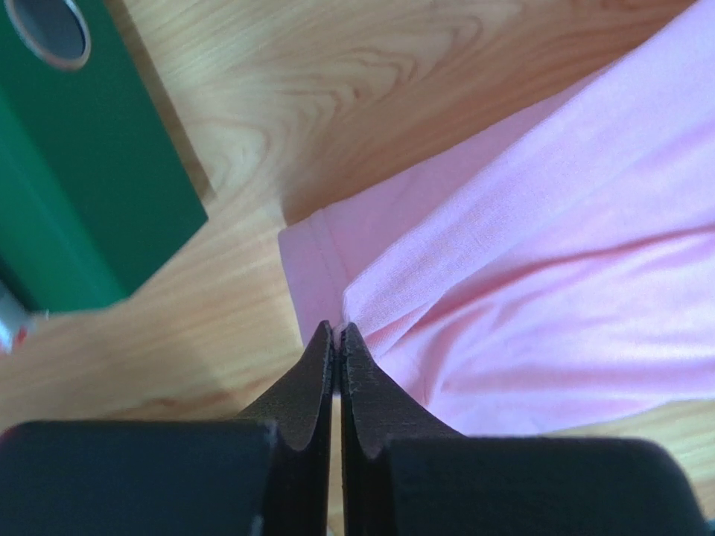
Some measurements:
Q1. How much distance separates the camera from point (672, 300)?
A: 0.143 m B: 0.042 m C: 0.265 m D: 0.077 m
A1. C

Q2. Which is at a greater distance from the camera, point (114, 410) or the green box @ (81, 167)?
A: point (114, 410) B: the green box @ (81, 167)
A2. A

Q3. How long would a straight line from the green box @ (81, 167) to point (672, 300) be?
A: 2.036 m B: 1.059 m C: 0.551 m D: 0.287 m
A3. D

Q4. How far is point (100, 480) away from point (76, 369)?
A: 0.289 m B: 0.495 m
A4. A

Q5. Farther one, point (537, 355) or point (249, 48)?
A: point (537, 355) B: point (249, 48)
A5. A

